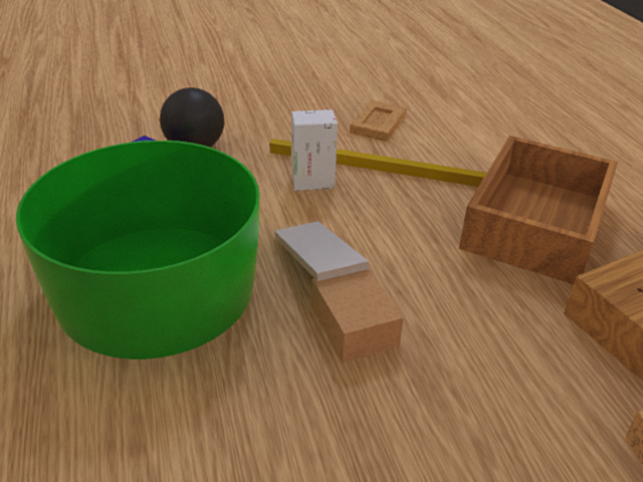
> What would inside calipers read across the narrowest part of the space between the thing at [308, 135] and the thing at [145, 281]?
9.5 cm
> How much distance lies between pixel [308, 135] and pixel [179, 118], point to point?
13.9 cm
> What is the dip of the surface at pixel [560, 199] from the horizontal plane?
0 degrees
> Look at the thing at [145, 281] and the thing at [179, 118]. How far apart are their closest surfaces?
10.8 cm
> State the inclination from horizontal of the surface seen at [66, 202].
86 degrees
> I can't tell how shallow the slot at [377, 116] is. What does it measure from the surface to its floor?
0.5 cm
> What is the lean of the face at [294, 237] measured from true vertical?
73 degrees
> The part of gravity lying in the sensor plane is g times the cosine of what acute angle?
37 degrees
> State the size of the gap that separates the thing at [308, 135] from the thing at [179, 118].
8.4 cm
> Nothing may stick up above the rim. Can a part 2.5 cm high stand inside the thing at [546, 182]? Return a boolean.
true
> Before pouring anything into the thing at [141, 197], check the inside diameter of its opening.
16.7 cm
